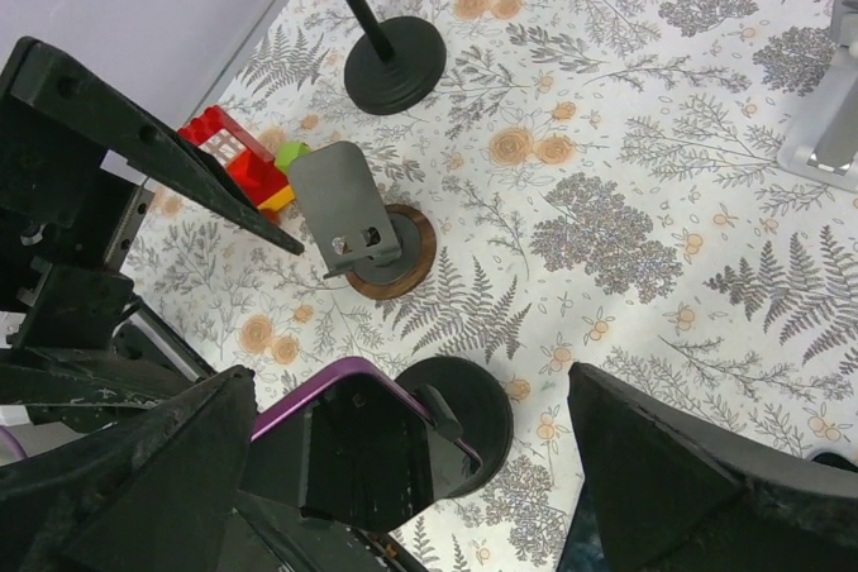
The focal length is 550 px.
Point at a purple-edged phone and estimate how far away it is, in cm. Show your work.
Location: (354, 461)
Edge pixels: (305, 515), (409, 395)
Size in the image = sqrt((409 - 305)^2 + (515 - 395)^2) = 159 px
Real size ≈ 6.7 cm
Distance from the camera = focal length * real size / size in the image = 550 * 6.7 / 159 = 23.2 cm
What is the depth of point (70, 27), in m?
0.609
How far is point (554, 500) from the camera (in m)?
0.402
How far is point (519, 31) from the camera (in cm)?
53.2
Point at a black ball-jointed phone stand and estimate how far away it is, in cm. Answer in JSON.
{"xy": [395, 63], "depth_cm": 55.6}
